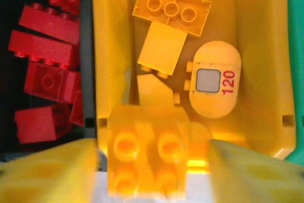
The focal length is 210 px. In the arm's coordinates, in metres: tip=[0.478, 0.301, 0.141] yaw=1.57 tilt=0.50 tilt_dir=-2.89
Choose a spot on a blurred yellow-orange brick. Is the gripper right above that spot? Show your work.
Blurred yellow-orange brick: at (148, 159)
Going straight down, the gripper lands at: (152, 149)
Error right in the image ≈ -0.001 m
Error up in the image ≈ -0.003 m
Image right, in the arm's axes = (cos(yaw), sin(yaw)) = (cos(1.57), sin(1.57)) = (0.001, 1.000)
Image up, in the arm's axes = (-sin(yaw), cos(yaw)) = (-1.000, 0.001)
Move = error right × image right + error up × image up = -0.001 × (0.001, 1.000) + (-0.003) × (-1.000, 0.001) = (0.003, -0.001) m
Target = tip + move = (0.478, 0.301) + (0.003, -0.001) = (0.481, 0.300) m
Length of the move = √(0.003² + (-0.001)²) = 0.003 m
Lined up (within 0.02 m)? 0.003 < 0.02, so yes
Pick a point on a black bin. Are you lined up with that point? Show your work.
Black bin: at (85, 24)
Going straight down, the gripper lands at: (152, 149)
Error right in the image ≈ -0.052 m
Error up in the image ≈ 0.067 m
Image right, in the arm's axes = (cos(yaw), sin(yaw)) = (cos(1.57), sin(1.57)) = (0.001, 1.000)
Image up, in the arm's axes = (-sin(yaw), cos(yaw)) = (-1.000, 0.001)
Move = error right × image right + error up × image up = -0.052 × (0.001, 1.000) + 0.067 × (-1.000, 0.001) = (-0.067, -0.052) m
Target = tip + move = (0.478, 0.301) + (-0.067, -0.052) = (0.411, 0.249) m
Length of the move = √((-0.067)² + (-0.052)²) = 0.085 m
Lined up (within 0.02 m)? 0.085 ≥ 0.02, so no
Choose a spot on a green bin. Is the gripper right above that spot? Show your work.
Green bin: at (296, 52)
Going straight down, the gripper lands at: (152, 149)
Error right in the image ≈ 0.079 m
Error up in the image ≈ 0.047 m
Image right, in the arm's axes = (cos(yaw), sin(yaw)) = (cos(1.57), sin(1.57)) = (0.001, 1.000)
Image up, in the arm's axes = (-sin(yaw), cos(yaw)) = (-1.000, 0.001)
Move = error right × image right + error up × image up = 0.079 × (0.001, 1.000) + 0.047 × (-1.000, 0.001) = (-0.047, 0.079) m
Target = tip + move = (0.478, 0.301) + (-0.047, 0.079) = (0.431, 0.380) m
Length of the move = √((-0.047)² + 0.079²) = 0.092 m
Lined up (within 0.02 m)? 0.092 ≥ 0.02, so no
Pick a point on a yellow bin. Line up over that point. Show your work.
Yellow bin: at (104, 52)
Going straight down, the gripper lands at: (152, 149)
Error right in the image ≈ -0.037 m
Error up in the image ≈ 0.048 m
Image right, in the arm's axes = (cos(yaw), sin(yaw)) = (cos(1.57), sin(1.57)) = (0.001, 1.000)
Image up, in the arm's axes = (-sin(yaw), cos(yaw)) = (-1.000, 0.001)
Move = error right × image right + error up × image up = -0.037 × (0.001, 1.000) + 0.048 × (-1.000, 0.001) = (-0.048, -0.037) m
Target = tip + move = (0.478, 0.301) + (-0.048, -0.037) = (0.430, 0.264) m
Length of the move = √((-0.048)² + (-0.037)²) = 0.061 m
Lined up to begin with (within 0.02 m)? 0.061 ≥ 0.02, so no
